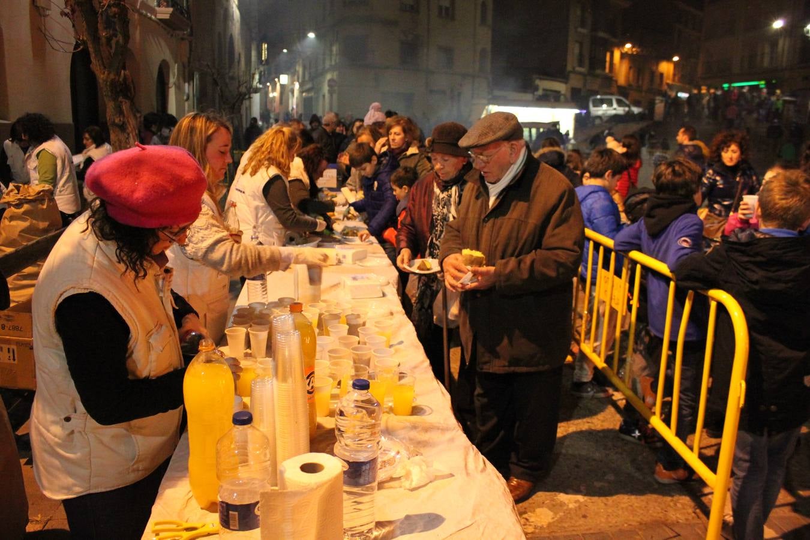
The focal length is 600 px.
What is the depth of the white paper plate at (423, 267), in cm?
396.1
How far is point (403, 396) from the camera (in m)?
2.324
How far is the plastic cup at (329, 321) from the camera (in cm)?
296.7
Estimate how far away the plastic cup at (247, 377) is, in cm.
225.6
